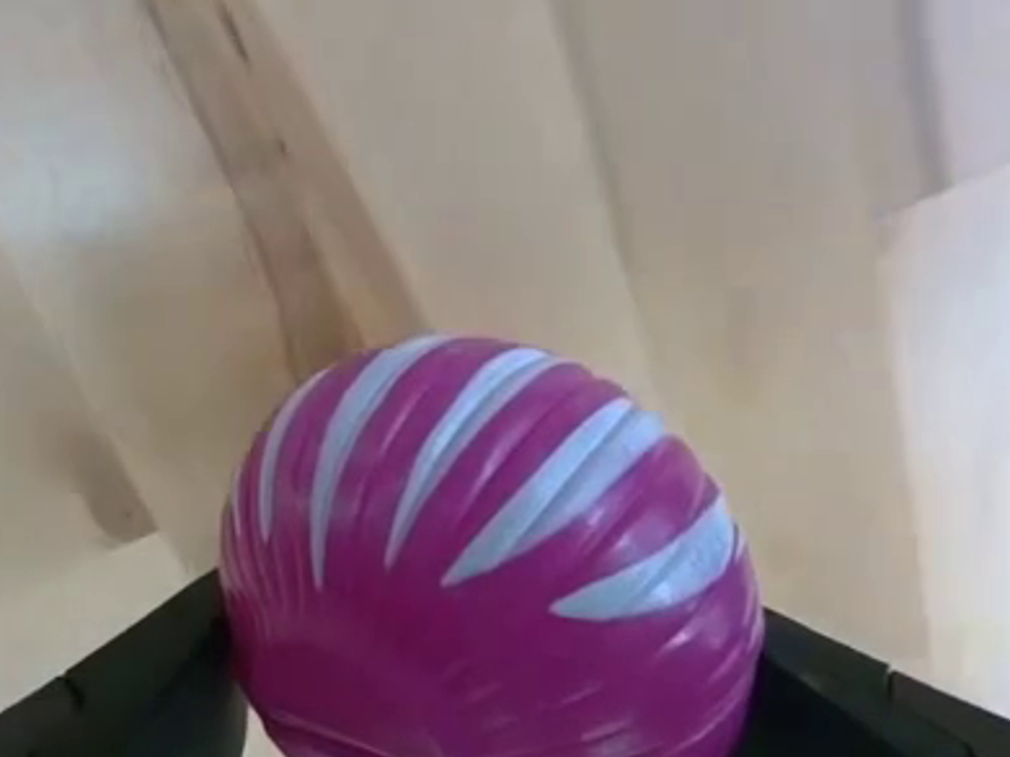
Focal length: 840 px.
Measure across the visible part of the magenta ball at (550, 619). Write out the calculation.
Physical size ≈ 5.2 cm
Edge pixels: (224, 511), (749, 686)
Apparent size = √((749 - 224)² + (686 - 511)²) = 553 px
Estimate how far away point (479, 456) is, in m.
0.073
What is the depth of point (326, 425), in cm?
7.9
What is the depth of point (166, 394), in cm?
13.7
